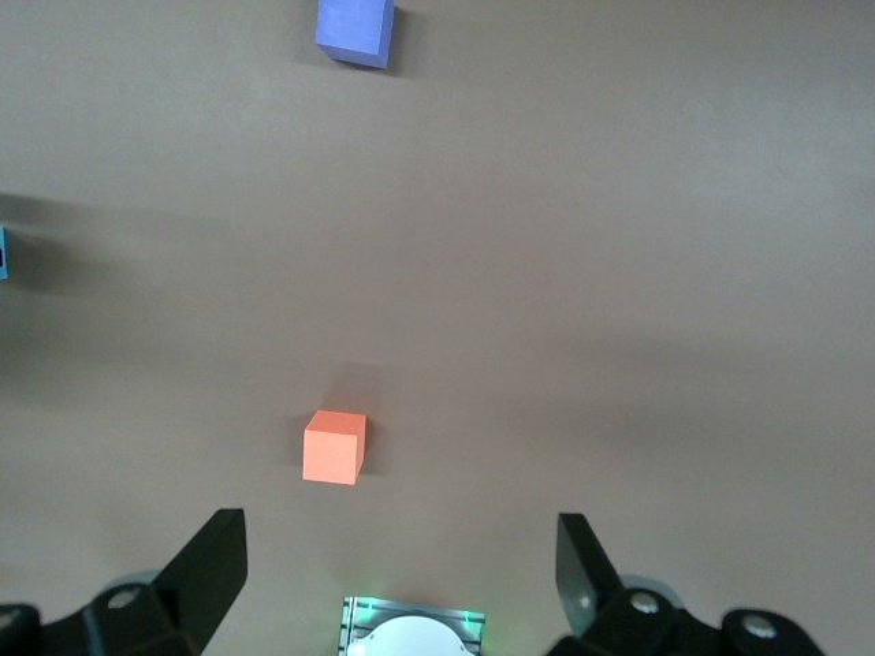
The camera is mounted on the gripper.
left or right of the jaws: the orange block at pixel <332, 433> left
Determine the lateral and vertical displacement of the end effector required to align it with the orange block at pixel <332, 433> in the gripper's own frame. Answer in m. left 0.106 m, then down 0.105 m
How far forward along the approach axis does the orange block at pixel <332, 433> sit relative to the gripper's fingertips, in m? ~0.419 m
